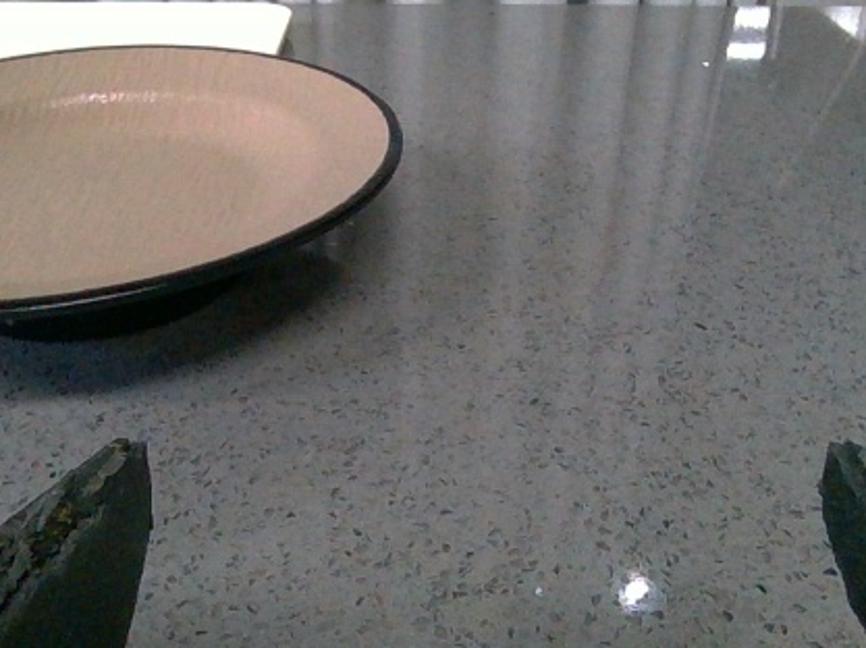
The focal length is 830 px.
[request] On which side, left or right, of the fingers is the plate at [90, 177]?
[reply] left
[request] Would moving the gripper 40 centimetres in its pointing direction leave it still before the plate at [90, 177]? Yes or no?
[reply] no
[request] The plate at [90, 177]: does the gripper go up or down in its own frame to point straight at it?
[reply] down
